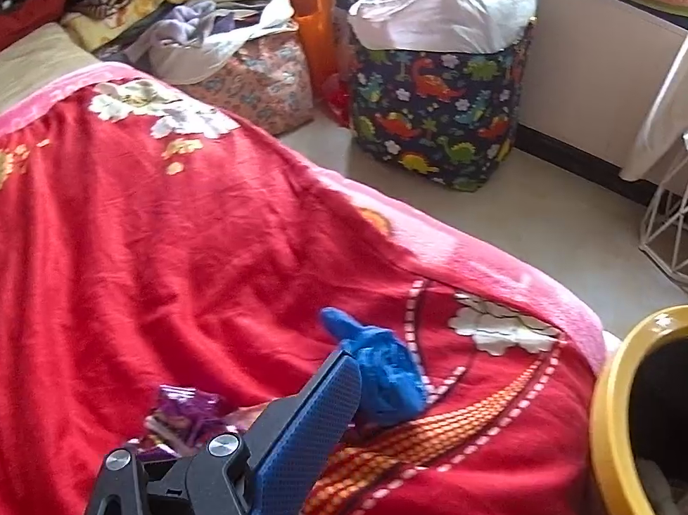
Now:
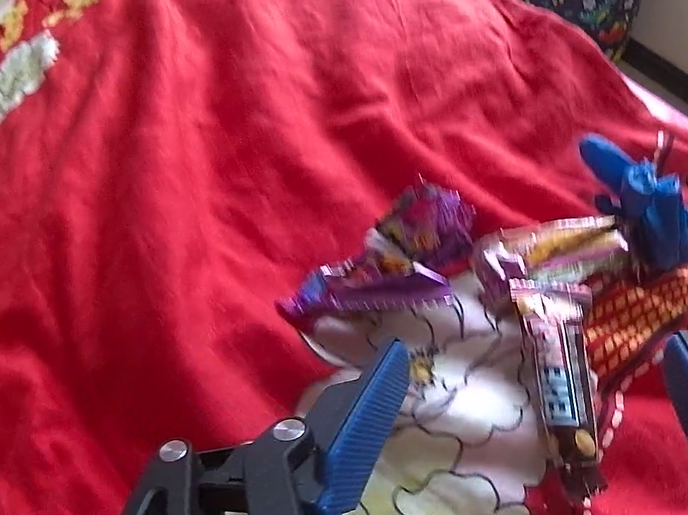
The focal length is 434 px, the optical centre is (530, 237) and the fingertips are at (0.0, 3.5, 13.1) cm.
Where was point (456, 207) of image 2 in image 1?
[192, 401]
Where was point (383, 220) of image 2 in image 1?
[154, 410]
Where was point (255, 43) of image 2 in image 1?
[94, 250]
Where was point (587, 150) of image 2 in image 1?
[324, 320]
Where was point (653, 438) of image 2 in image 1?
out of view
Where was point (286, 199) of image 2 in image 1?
[113, 386]
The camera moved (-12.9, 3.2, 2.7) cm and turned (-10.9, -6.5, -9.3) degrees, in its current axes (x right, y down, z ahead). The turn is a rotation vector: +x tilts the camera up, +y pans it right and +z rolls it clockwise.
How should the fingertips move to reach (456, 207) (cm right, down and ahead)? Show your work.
Match in image 1: (192, 401)
Lens distortion: too large to triangulate
Estimated depth ≈ 15.1 cm
Right of the camera = (x - centre x) * depth / focal length = (456 - 530) * 15.1 / 434 = -2.6 cm
Down from the camera = (y - centre y) * depth / focal length = (207 - 237) * 15.1 / 434 = -1.0 cm
Offset = (right, down, depth) - fingertips = (-2.6, -1.0, 15.1) - (0.0, 3.5, 13.1) = (-2.6, -4.5, 2.0) cm
Would the fingertips close on that exact spot? no
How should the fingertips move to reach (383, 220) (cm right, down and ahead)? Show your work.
Match in image 1: (154, 410)
Lens distortion: too large to triangulate
Estimated depth ≈ 14.6 cm
Right of the camera ≈ -5.2 cm
Down from the camera ≈ -0.6 cm
Offset = (right, down, depth) - fingertips = (-5.2, -0.6, 14.6) - (0.0, 3.5, 13.1) = (-5.2, -4.1, 1.5) cm
Would the fingertips close on that exact spot? no
